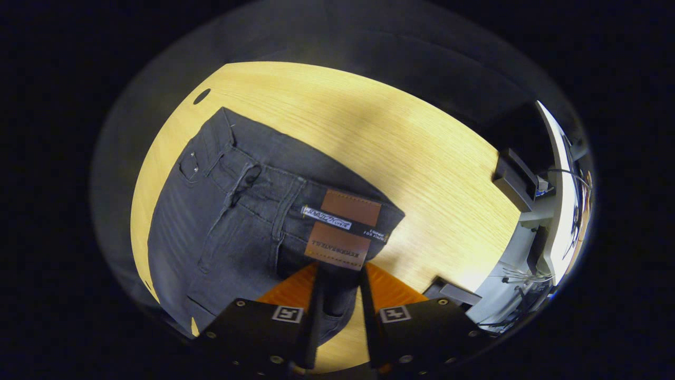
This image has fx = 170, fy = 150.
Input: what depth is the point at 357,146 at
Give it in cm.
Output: 17.3 cm
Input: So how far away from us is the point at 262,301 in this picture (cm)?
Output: 7.1 cm
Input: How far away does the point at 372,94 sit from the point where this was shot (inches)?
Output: 7.4 in
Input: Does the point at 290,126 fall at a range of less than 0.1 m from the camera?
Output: nope
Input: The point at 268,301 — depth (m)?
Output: 0.073 m
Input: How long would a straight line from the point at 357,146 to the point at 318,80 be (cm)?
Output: 14.9 cm
